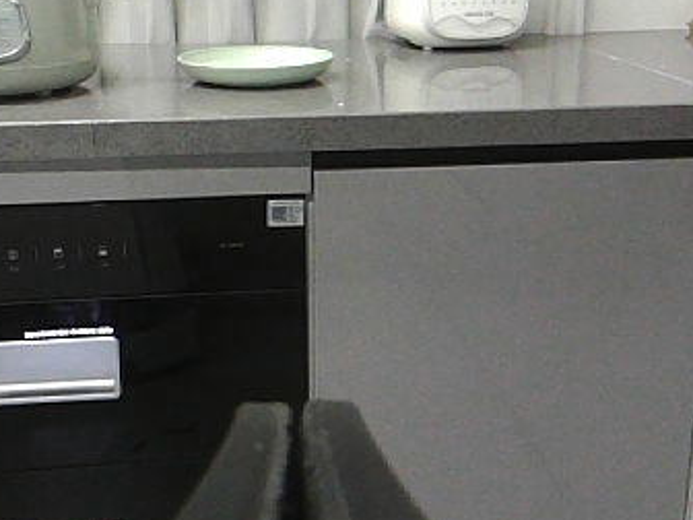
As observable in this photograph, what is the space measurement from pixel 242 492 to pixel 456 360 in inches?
42.89

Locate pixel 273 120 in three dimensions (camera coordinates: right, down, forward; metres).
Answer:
(-0.075, -0.143, 1.041)

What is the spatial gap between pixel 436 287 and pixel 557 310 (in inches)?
5.65

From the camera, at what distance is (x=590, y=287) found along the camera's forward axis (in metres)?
1.162

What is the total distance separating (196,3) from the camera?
5.286 feet

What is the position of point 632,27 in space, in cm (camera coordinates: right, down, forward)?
(46.9, -38.3, 170.2)

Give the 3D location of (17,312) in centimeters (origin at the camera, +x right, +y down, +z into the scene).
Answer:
(-35.1, 5.7, 108.3)

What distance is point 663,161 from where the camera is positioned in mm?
1123

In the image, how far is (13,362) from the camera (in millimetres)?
1101

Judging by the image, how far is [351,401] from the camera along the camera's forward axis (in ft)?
3.842

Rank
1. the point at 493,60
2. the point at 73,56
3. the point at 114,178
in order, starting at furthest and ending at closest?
the point at 493,60 → the point at 73,56 → the point at 114,178

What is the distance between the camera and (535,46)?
1.527 meters

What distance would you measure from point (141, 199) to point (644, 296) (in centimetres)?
57.0

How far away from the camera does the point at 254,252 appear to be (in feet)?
3.600

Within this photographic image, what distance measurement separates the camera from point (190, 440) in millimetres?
1163

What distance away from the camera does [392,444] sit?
1198 millimetres

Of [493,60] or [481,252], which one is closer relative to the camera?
[481,252]

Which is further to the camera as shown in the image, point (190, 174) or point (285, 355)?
point (285, 355)

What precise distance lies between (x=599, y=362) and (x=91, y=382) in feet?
1.882

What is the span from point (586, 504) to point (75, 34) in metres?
0.815

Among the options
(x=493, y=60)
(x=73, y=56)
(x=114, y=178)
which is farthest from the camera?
(x=493, y=60)

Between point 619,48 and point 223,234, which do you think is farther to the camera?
point 619,48

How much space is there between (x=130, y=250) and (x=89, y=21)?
0.940ft
